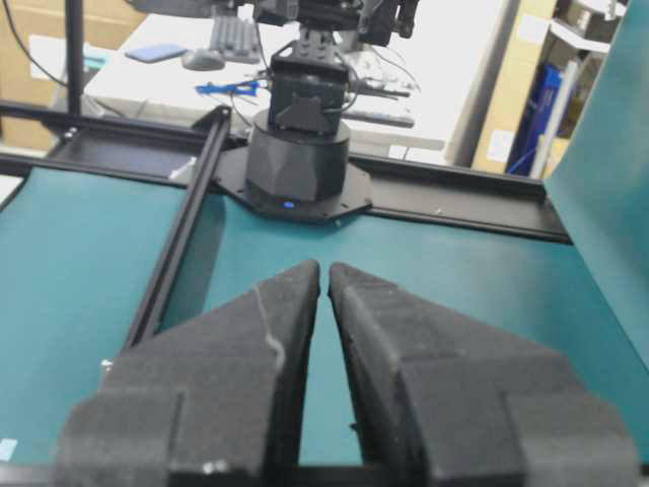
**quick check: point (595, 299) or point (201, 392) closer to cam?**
Point (201, 392)

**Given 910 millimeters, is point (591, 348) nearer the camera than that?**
Yes

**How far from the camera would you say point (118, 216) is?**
About 712 millimeters

